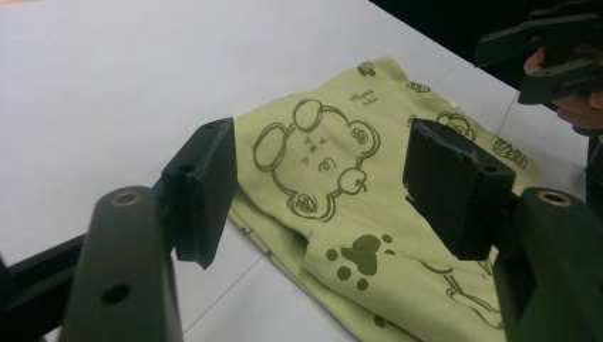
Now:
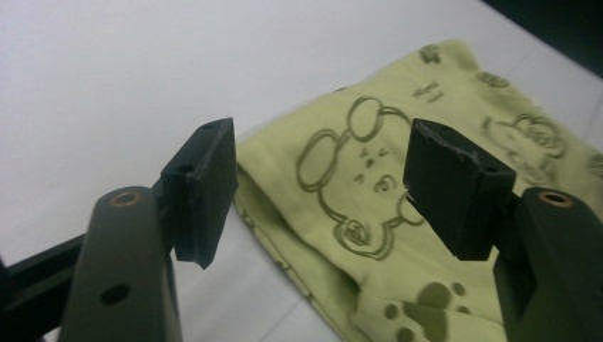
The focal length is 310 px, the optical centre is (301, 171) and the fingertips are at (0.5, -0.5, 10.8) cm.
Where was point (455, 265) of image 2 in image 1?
[386, 222]
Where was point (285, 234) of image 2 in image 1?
[247, 206]
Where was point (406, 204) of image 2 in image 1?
[344, 179]
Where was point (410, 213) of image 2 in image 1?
[348, 185]
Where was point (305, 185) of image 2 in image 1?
[260, 167]
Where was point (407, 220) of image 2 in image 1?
[345, 191]
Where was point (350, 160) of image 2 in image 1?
[297, 146]
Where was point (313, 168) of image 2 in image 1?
[266, 153]
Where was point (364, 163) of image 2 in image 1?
[309, 148]
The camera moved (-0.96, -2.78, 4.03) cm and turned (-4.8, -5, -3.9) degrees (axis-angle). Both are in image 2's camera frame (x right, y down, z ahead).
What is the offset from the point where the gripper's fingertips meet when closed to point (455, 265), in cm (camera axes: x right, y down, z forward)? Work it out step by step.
Match in image 1: (386, 222)
Lens distortion: small
With the camera's turn undone = (386, 222) rotated by (4.8, 5, 3.9) degrees = (412, 203)
Parallax in y = 203 − 265 = -62 px
Pixels from centre = 203 − 171 = 32 px
Depth = (focal length × move down − pixels from centre × move ahead) ÷ parallax = (310 × (-2.78) − 32 × 4.03) ÷ (-62) = (-861.8 − 128.96) ÷ (-62) = -990.76 ÷ (-62) = 16.0 cm
Right of the camera ≈ 8.1 cm
Down from the camera ≈ 4.9 cm
From the fingertips = (right, down, depth) − fingertips = (8.1, 4.9, 16.0) − (0.5, -0.5, 10.8) = (7.6, 5.4, 5.2) cm
Between the fingers? no
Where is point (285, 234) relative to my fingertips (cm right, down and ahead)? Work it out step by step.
Match in image 1: (247, 206)
Lens distortion: small
With the camera's turn undone = (247, 206) rotated by (4.8, 5, 3.9) degrees = (273, 177)
Parallax in y = 177 − 234 = -57 px
Pixels from centre = 177 − 171 = 6 px
Depth = (focal length × move down − pixels from centre × move ahead) ÷ parallax = (310 × (-2.78) − 6 × 4.03) ÷ (-57) = (-861.8 − 24.18) ÷ (-57) = -885.98 ÷ (-57) = 15.5 cm
Right of the camera = (x − centre x) × depth ÷ focal length = (285 − 301) × 15.5 ÷ 310 = -0.8 cm
Down from the camera = (y − centre y) × depth ÷ focal length = (234 − 171) × 15.5 ÷ 310 = 3.1 cm
From the fingertips = (right, down, depth) − fingertips = (-0.8, 3.1, 15.5) − (0.5, -0.5, 10.8) = (-1.3, 3.6, 4.7) cm
Between the fingers? no
